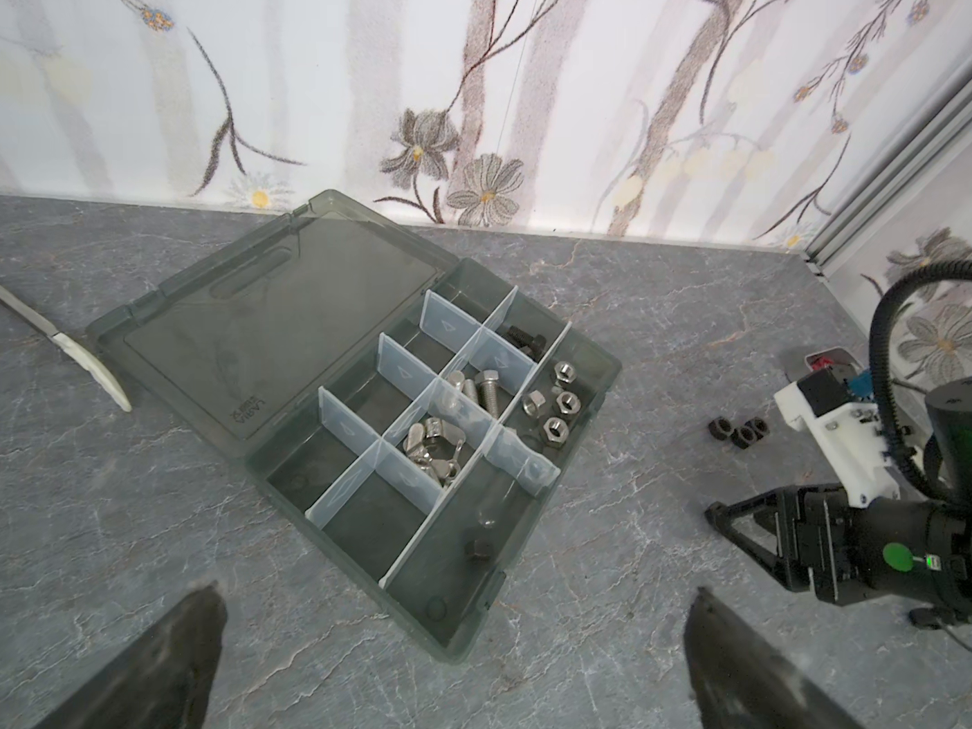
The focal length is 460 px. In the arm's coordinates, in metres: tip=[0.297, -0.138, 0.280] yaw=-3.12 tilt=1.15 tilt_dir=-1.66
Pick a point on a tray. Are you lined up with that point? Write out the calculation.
Tray: pixel (301, 343)
Spot straight below the gripper: (355, 704)
Error right in the picture ≈ -0.081 m
Error up in the picture ≈ 0.266 m
Picture right, in the arm's axes = (cos(yaw), sin(yaw)) = (cos(-3.12), sin(-3.12)) = (-1.000, -0.022)
Picture up, in the arm's axes = (-sin(yaw), cos(yaw)) = (0.022, -1.000)
Move = error right × picture right + error up × picture up = -0.081 × (-1.000, -0.022) + 0.266 × (0.022, -1.000) = (0.087, -0.264) m
Target = tip + move = (0.297, -0.138) + (0.087, -0.264) = (0.384, -0.402) m
Length of the move = √(0.087² + (-0.264)²) = 0.278 m
Lined up (within 0.02 m)? 0.278 ≥ 0.02, so no
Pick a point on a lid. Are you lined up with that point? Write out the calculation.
Lid: pixel (237, 337)
Spot straight below the gripper: (355, 704)
Error right in the picture ≈ -0.139 m
Error up in the picture ≈ 0.262 m
Picture right, in the arm's axes = (cos(yaw), sin(yaw)) = (cos(-3.12), sin(-3.12)) = (-1.000, -0.022)
Picture up, in the arm's axes = (-sin(yaw), cos(yaw)) = (0.022, -1.000)
Move = error right × picture right + error up × picture up = -0.139 × (-1.000, -0.022) + 0.262 × (0.022, -1.000) = (0.145, -0.259) m
Target = tip + move = (0.297, -0.138) + (0.145, -0.259) = (0.442, -0.397) m
Length of the move = √(0.145² + (-0.259)²) = 0.297 m
Lined up (within 0.02 m)? 0.297 ≥ 0.02, so no
